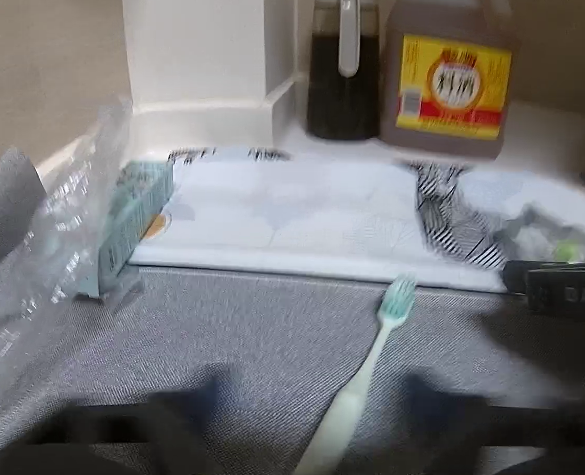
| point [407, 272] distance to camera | 21.8 cm |
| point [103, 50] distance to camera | 31.7 cm |
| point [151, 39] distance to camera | 34.7 cm |
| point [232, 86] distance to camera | 37.0 cm |
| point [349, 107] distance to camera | 40.6 cm |
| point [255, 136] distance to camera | 38.6 cm |
